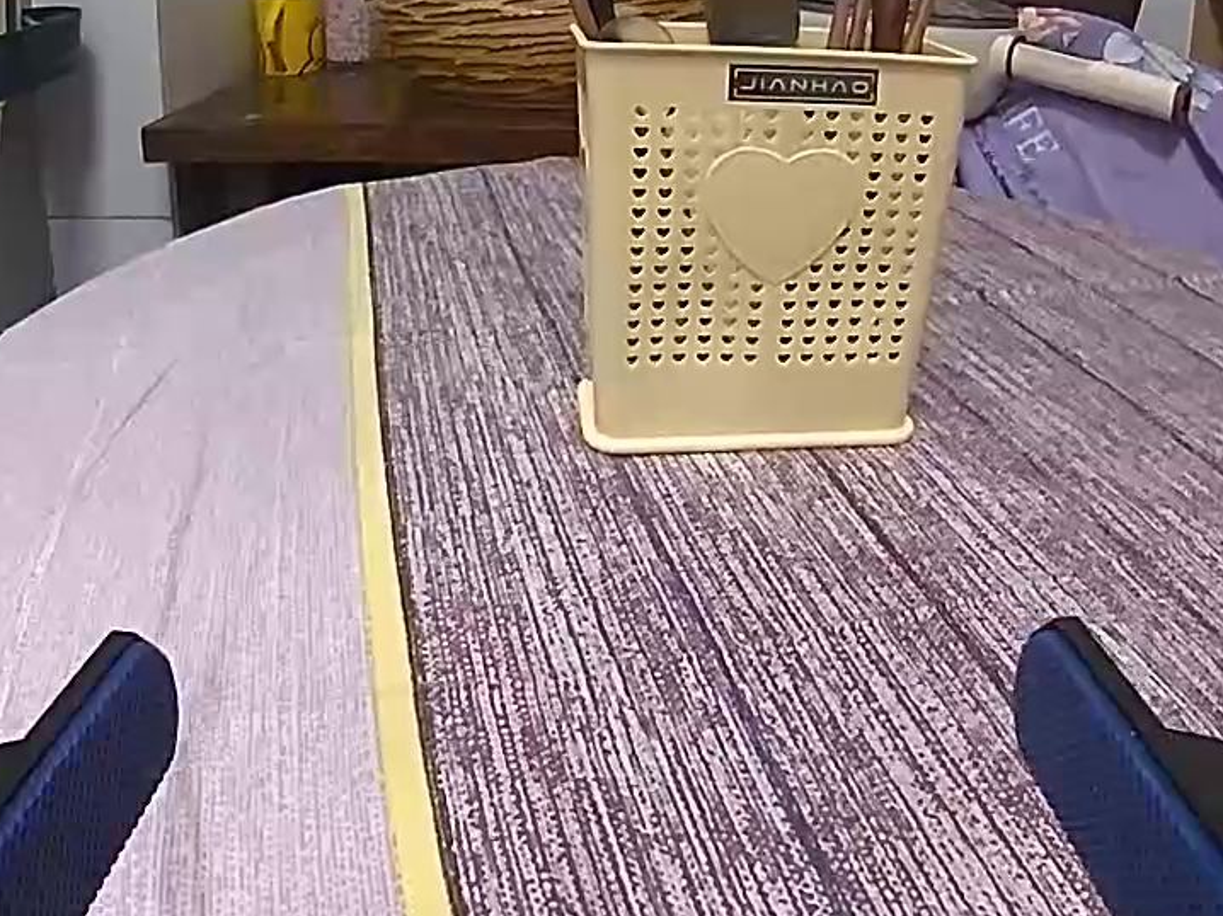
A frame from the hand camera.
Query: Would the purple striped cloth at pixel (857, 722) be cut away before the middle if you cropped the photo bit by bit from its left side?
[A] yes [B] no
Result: B
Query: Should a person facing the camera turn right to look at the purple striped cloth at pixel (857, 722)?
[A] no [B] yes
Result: A
